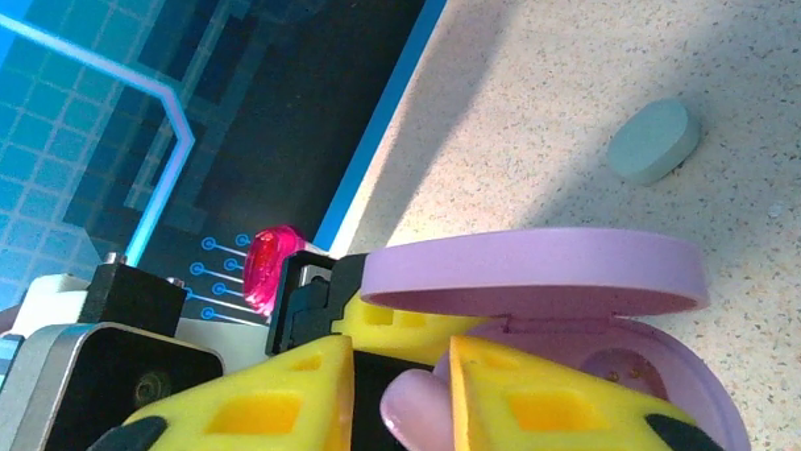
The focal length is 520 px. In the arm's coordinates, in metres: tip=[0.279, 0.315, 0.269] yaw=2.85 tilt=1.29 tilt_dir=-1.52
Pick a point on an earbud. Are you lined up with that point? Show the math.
Earbud: at (419, 417)
Going straight down, the gripper lands: below the image
Gap right in the image ≈ -0.008 m
Gap up in the image ≈ -0.005 m (measured parallel to the ground, though from here the point appears above the landing spot)
Image right, in the arm's axes = (cos(yaw), sin(yaw)) = (cos(2.85), sin(2.85)) = (-0.958, 0.287)
Image up, in the arm's axes = (-sin(yaw), cos(yaw)) = (-0.287, -0.958)
Move = gap right · image right + gap up · image up = -0.008 · (-0.958, 0.287) + (-0.005) · (-0.287, -0.958) = (0.009, 0.002) m
Target = tip + move = (0.279, 0.315) + (0.009, 0.002) = (0.288, 0.317) m
Distance to move = √(0.009² + 0.002²) = 0.009 m
Lined up (within 0.02 m)? 0.009 < 0.02, so yes
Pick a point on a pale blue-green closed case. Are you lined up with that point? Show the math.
Pale blue-green closed case: at (652, 140)
Going straight down, the gripper lands: below the image
Gap right in the image ≈ -0.011 m
Gap up in the image ≈ 0.196 m
Image right, in the arm's axes = (cos(yaw), sin(yaw)) = (cos(2.85), sin(2.85)) = (-0.958, 0.287)
Image up, in the arm's axes = (-sin(yaw), cos(yaw)) = (-0.287, -0.958)
Move = gap right · image right + gap up · image up = -0.011 · (-0.958, 0.287) + 0.196 · (-0.287, -0.958) = (-0.046, -0.191) m
Target = tip + move = (0.279, 0.315) + (-0.046, -0.191) = (0.233, 0.124) m
Distance to move = √((-0.046)² + (-0.191)²) = 0.196 m
Lined up (within 0.02 m)? 0.196 ≥ 0.02, so no
